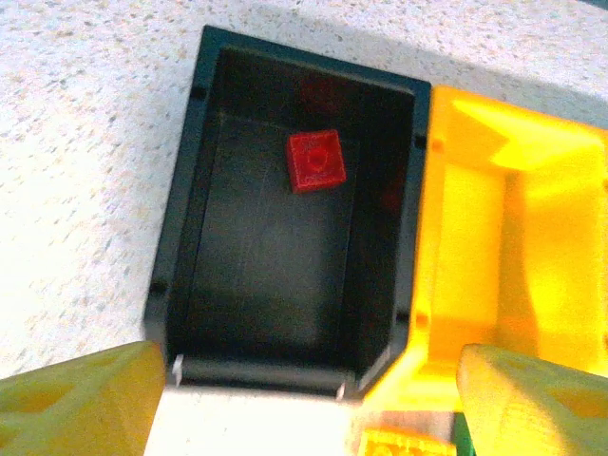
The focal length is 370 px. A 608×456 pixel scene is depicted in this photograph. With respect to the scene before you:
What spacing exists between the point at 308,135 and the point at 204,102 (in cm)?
7.9

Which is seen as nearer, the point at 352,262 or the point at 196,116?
the point at 196,116

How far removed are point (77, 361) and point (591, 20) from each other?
45.1 cm

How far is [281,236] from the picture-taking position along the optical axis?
0.245 meters

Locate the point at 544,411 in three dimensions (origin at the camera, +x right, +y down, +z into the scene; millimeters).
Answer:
(40, 30, 60)

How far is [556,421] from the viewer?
0.190 feet

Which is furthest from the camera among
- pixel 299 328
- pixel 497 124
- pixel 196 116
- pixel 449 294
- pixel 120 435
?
pixel 449 294

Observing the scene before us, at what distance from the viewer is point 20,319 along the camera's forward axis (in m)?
0.211

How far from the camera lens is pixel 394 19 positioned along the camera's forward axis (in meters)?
0.286

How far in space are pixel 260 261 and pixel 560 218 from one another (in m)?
0.194

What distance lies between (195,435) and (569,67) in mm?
410

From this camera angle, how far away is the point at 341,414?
0.244 m

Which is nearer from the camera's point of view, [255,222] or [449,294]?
[255,222]

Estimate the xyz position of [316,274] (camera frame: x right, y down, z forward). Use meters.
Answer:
(0.009, 0.031, 0.247)

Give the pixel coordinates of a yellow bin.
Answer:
[513,238]

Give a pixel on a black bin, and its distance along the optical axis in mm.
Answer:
(180, 238), 162 mm

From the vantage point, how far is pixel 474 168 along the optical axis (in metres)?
0.278

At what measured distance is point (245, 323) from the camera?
234mm

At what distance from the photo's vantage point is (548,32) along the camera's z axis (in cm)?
31.8
